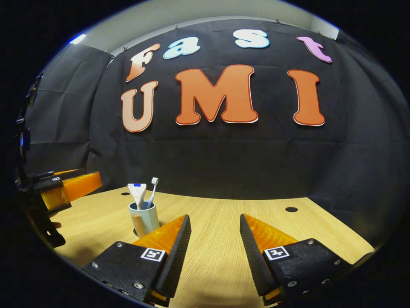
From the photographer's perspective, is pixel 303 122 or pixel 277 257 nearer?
pixel 277 257

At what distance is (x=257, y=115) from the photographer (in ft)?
1.721

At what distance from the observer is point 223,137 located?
0.575 m

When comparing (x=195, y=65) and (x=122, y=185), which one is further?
(x=122, y=185)

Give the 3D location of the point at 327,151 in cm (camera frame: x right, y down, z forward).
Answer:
(53.7, -3.3, 44.7)

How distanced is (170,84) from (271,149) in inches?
23.21

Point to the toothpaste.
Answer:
[137, 192]

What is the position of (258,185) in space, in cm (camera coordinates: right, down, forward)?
(23.4, 14.9, 56.1)

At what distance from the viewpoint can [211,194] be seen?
632mm

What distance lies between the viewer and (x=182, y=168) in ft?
2.149

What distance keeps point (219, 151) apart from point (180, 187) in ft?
0.914

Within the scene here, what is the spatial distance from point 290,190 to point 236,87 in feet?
1.832

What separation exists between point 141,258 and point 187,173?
1.959 feet

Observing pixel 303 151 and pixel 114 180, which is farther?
pixel 114 180

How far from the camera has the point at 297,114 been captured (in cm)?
47.5

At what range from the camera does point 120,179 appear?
769 millimetres

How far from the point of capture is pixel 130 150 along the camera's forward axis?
74.2 cm

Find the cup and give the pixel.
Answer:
(145, 218)

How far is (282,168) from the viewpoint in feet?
1.711
